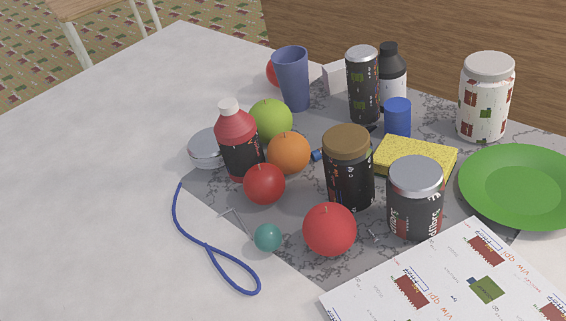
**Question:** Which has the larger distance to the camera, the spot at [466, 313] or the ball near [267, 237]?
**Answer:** the ball near [267, 237]

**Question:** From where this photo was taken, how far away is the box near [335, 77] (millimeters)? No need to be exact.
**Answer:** roughly 858 millimeters

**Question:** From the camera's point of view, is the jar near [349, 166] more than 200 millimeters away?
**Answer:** yep

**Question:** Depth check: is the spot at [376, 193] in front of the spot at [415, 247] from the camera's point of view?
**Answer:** nope

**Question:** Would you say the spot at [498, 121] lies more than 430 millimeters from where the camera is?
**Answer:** yep

